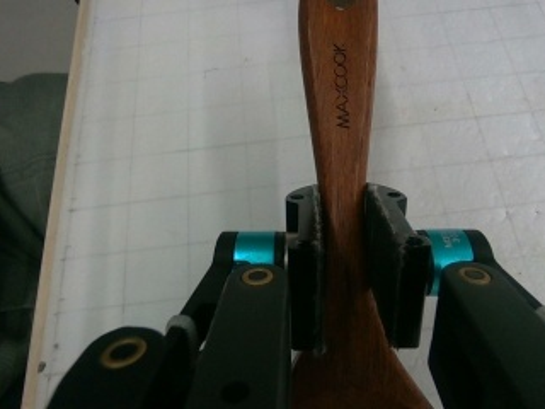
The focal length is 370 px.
the spot at pixel 424,176 camera depth (cm): 13.9
depth of the spot at pixel 263,266 (cm): 7.0
nearer of the spot at pixel 394,17 and the spot at pixel 489,171: spot at pixel 489,171
